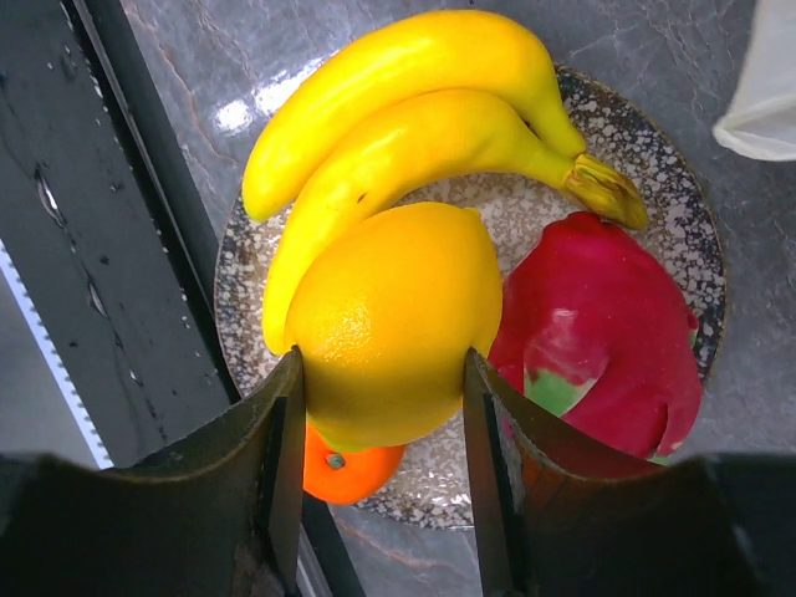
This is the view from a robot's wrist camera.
Q: Before grasping the orange located at (341, 479), should you move the gripper right? (yes/no)
A: no
Q: Which side of the fingers is the pale translucent plastic bag located at (755, 127) on, and how far over (centimeters)? Digits only. Use signs: + is left.
A: -7.9
Q: Camera-to-pale translucent plastic bag located at (755, 127) range (centimeters)? Digits only.
A: 10.3
Q: Compute the distance along the gripper's forward axis from the finger tips to the orange located at (341, 479). Measure in centimeters. Digits only.
A: 1.3
